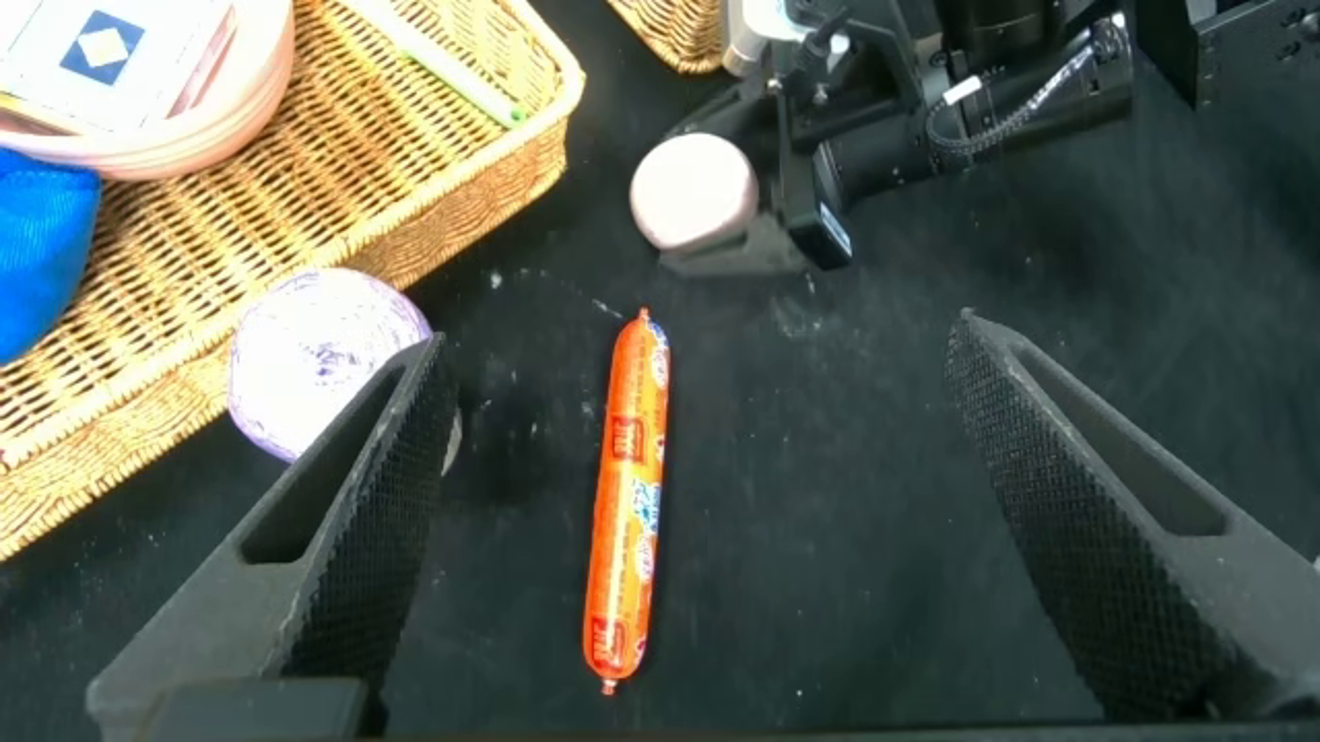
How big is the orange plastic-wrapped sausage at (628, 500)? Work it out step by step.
Physical size ≈ 17.5 cm
Opposite edges: (609, 693), (647, 314)
Apparent size = √((647 − 609)² + (693 − 314)²) = 381 px
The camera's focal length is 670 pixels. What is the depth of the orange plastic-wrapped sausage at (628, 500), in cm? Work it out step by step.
Distance = focal length × physical size / apparent size = 670 × 17.5 / 381 = 30.8 cm
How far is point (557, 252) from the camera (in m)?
0.357
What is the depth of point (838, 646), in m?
0.328
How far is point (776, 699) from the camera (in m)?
0.314
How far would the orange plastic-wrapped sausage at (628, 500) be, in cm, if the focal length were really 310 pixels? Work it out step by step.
Distance = focal length × physical size / apparent size = 310 × 17.5 / 381 = 14.2 cm
